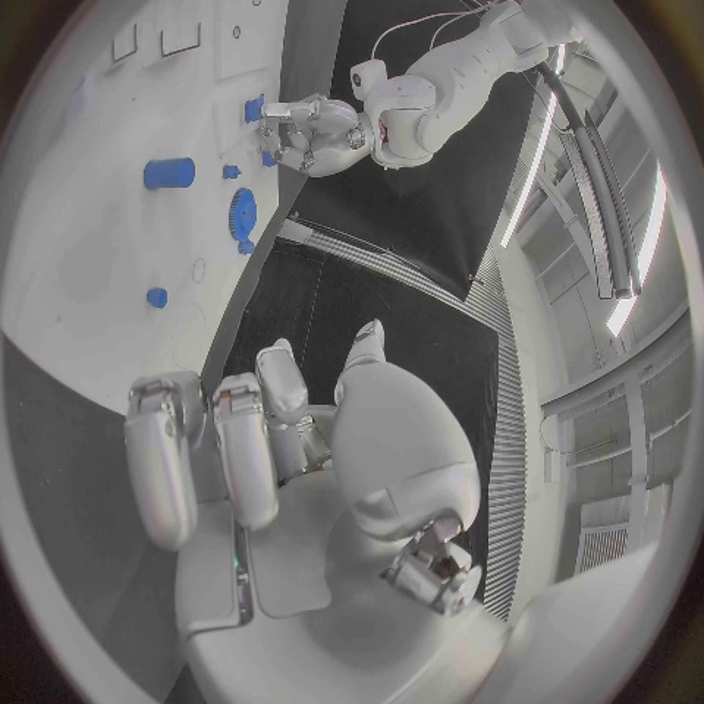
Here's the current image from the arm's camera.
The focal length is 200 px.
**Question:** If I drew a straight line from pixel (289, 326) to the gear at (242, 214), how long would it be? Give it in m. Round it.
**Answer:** 0.63

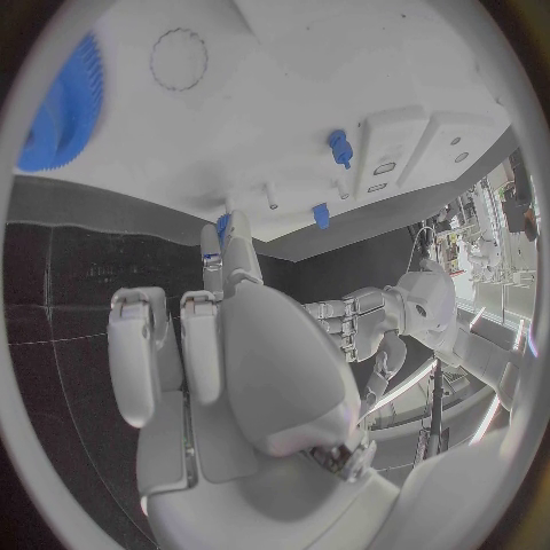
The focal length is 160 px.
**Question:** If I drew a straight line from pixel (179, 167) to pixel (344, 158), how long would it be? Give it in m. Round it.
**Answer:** 0.12

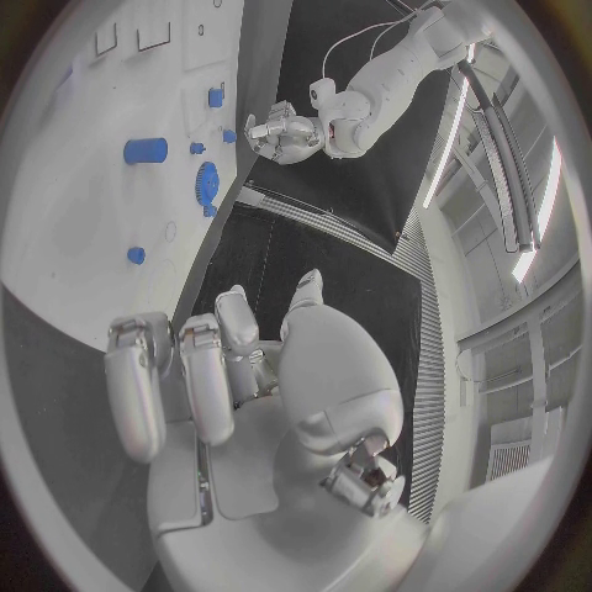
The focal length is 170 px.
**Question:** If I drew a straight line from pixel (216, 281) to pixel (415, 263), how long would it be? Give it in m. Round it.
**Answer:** 1.55

